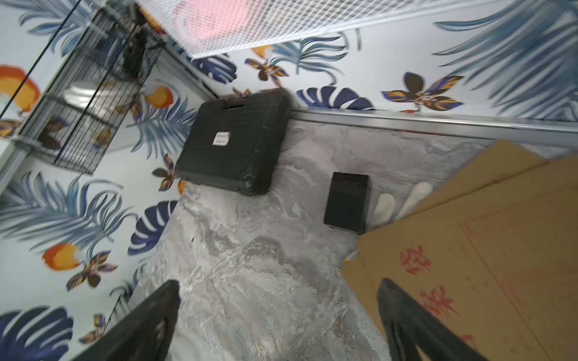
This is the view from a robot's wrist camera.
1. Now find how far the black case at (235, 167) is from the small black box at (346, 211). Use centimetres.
29.5 centimetres
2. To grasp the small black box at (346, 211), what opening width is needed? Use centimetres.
7.3 centimetres
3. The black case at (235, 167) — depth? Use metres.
0.530 metres
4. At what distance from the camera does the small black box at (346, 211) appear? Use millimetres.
382 millimetres
